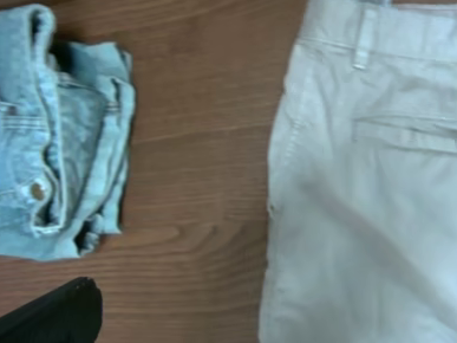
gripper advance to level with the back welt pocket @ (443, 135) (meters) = 0.235
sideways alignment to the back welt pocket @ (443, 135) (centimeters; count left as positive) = -13.4
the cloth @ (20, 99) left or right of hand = left
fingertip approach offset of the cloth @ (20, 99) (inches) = 11.5
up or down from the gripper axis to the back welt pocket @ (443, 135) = down
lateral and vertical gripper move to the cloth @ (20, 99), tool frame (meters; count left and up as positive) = 0.262, -0.036
